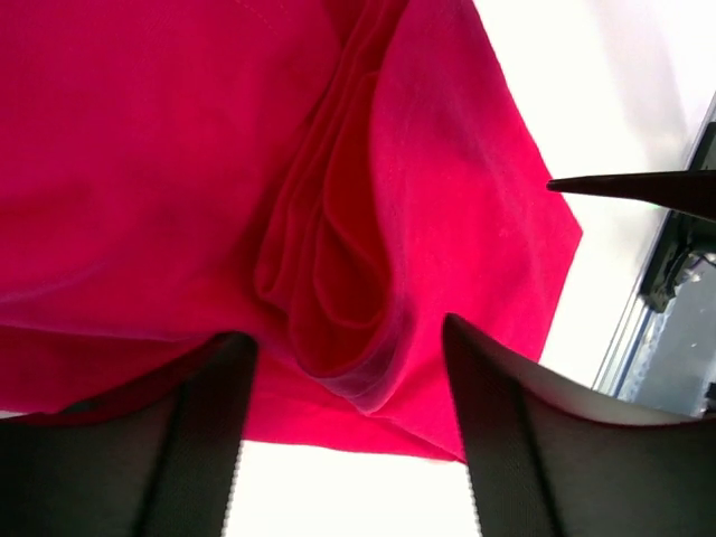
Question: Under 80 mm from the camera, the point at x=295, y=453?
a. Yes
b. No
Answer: b. No

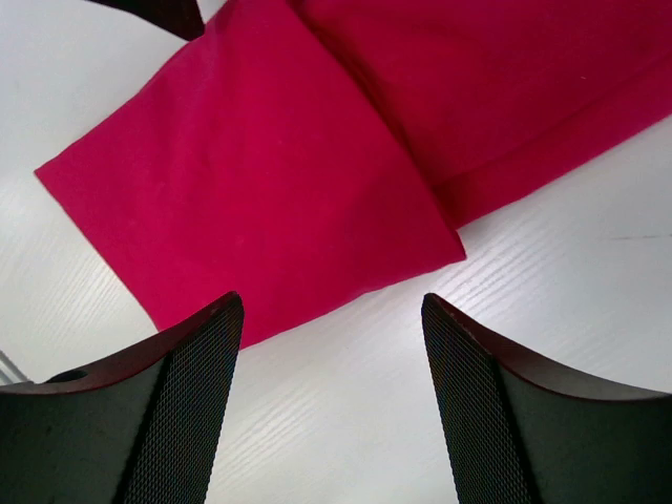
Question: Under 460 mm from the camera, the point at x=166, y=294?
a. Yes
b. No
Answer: a. Yes

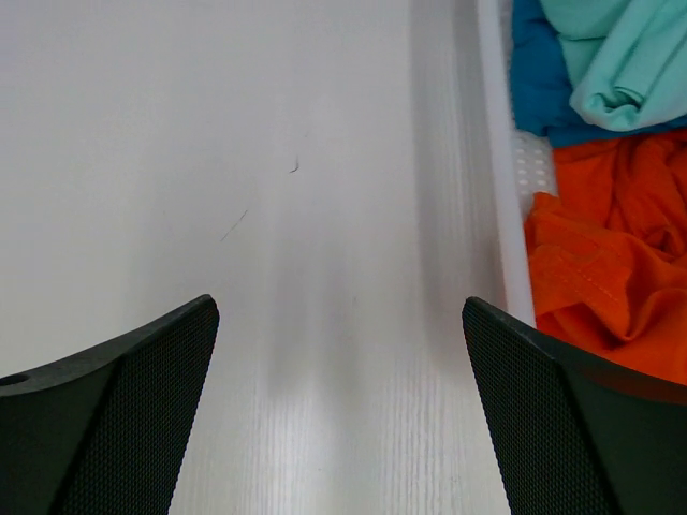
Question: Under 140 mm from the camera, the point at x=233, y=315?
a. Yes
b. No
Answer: b. No

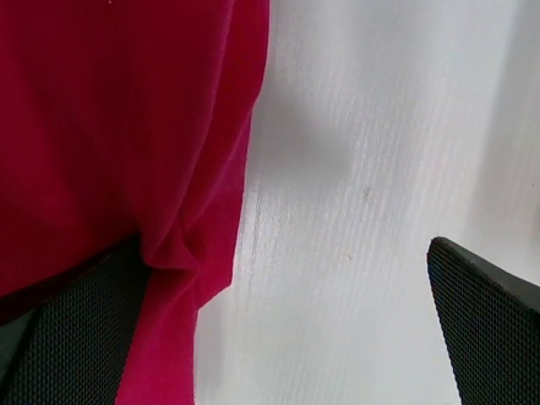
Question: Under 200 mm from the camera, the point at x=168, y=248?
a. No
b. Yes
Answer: b. Yes

